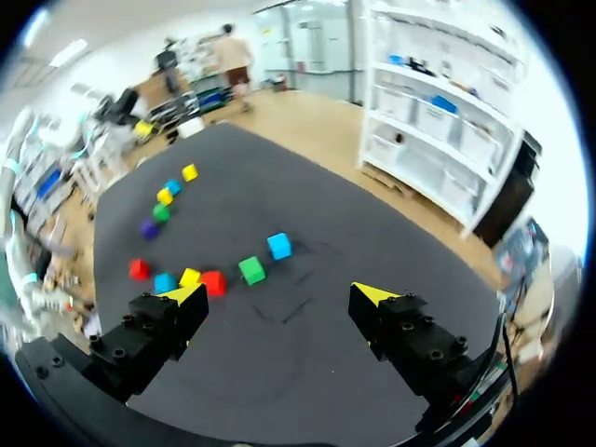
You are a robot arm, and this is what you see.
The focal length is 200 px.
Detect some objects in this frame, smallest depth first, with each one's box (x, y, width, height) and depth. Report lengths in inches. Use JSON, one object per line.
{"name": "red cube", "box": [200, 271, 26, 28], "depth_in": 11.0}
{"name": "blue cube", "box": [154, 273, 24, 21], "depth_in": 11.1}
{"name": "yellow cube", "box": [179, 268, 22, 20], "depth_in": 11.3}
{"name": "green cube", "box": [238, 256, 27, 30], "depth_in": 11.5}
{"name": "red cube", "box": [129, 259, 22, 22], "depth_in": 11.7}
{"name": "blue cube", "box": [267, 233, 24, 28], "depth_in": 12.6}
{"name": "purple cube", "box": [142, 218, 16, 21], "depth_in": 14.6}
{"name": "green cube", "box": [153, 203, 17, 20], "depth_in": 16.0}
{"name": "yellow cube", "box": [156, 188, 17, 18], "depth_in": 17.4}
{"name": "blue cube", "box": [164, 179, 18, 17], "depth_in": 18.5}
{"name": "yellow cube", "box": [182, 164, 16, 18], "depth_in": 20.0}
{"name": "white storage bin", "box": [416, 100, 41, 41], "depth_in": 34.6}
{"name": "white storage bin", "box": [378, 88, 37, 35], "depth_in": 41.0}
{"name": "white storage bin", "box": [370, 135, 36, 31], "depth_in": 54.5}

